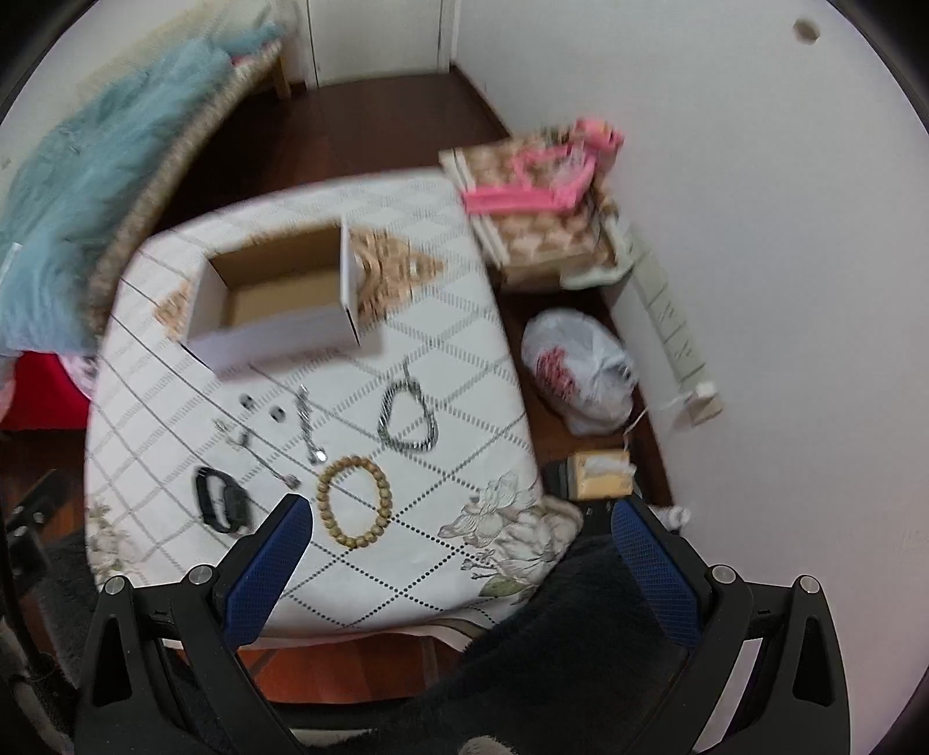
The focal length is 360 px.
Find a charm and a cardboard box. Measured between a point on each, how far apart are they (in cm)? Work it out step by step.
Charm: at (407, 384), depth: about 35.1 cm
Cardboard box: at (272, 297), depth: about 37.5 cm
Gap in the image plane: about 20.3 cm
Depth gap = 37.5 - 35.1 = 2.4 cm
Total distance = sqrt(gap in the image plane^2 + depth gap^2) = sqrt(20.3^2 + 2.4^2) = 20.4 cm
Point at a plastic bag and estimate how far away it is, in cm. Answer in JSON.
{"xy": [579, 365], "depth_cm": 68.0}
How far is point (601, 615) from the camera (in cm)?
21.9
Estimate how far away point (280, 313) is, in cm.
36.7
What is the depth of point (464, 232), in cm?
43.4
